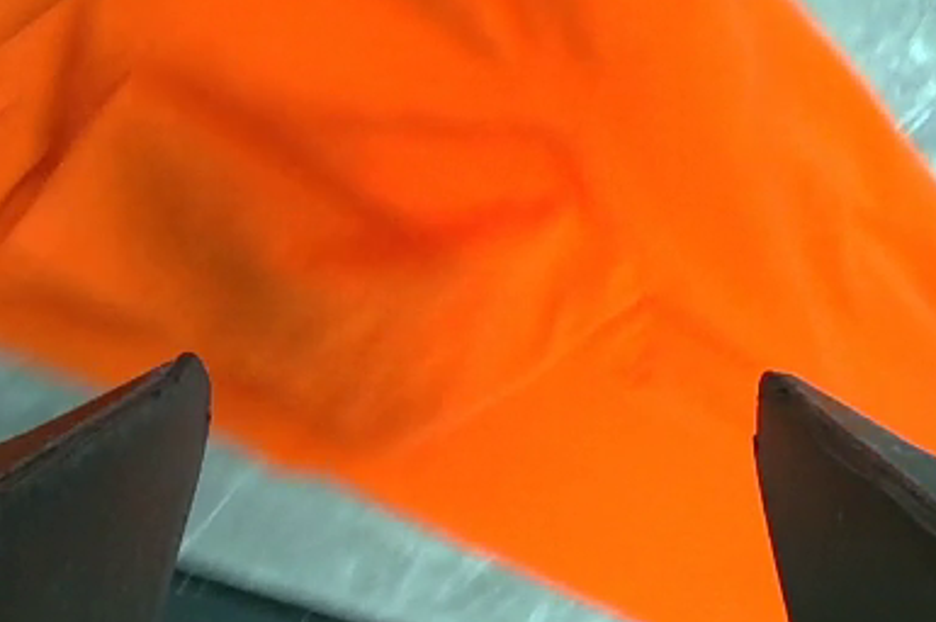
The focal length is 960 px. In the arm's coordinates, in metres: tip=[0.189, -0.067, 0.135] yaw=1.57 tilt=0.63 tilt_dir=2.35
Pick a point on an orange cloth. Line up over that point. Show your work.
Orange cloth: pixel (409, 110)
Going straight down, the gripper lands at: (282, 161)
Gap right in the image ≈ 0.035 m
Gap up in the image ≈ 0.009 m
Image right, in the arm's axes = (cos(yaw), sin(yaw)) = (cos(1.57), sin(1.57)) = (0.001, 1.000)
Image up, in the arm's axes = (-sin(yaw), cos(yaw)) = (-1.000, 0.001)
Move = gap right × image right + gap up × image up = 0.035 × (0.001, 1.000) + 0.009 × (-1.000, 0.001) = (-0.009, 0.035) m
Goal = tip + move = (0.189, -0.067) + (-0.009, 0.035) = (0.180, -0.032) m
Distance to move = √((-0.009)² + 0.035²) = 0.036 m
Lined up to begin with (within 0.02 m)? 0.036 ≥ 0.02, so no
